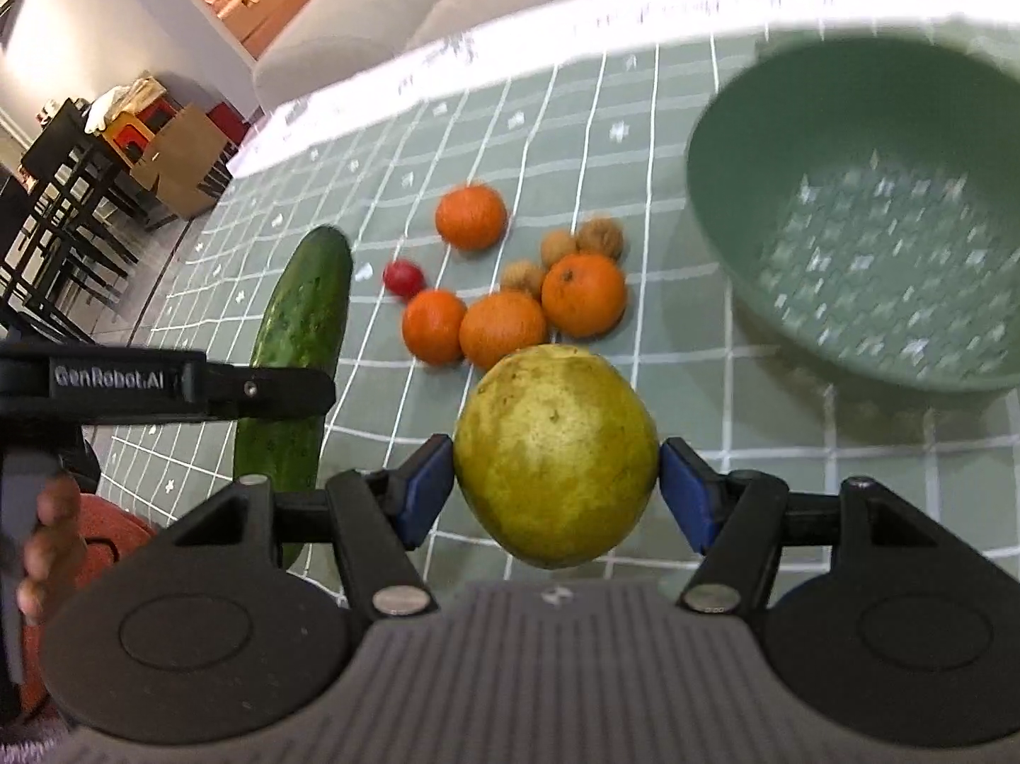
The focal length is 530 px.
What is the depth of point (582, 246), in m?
0.29
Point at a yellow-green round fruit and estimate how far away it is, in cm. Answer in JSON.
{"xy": [556, 453], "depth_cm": 11.4}
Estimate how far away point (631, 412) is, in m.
0.13
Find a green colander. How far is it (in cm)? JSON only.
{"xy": [907, 213], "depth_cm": 23.9}
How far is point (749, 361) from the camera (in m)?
0.24
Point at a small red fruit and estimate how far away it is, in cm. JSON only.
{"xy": [402, 278], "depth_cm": 33.9}
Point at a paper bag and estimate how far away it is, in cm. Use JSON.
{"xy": [178, 163], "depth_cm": 150.3}
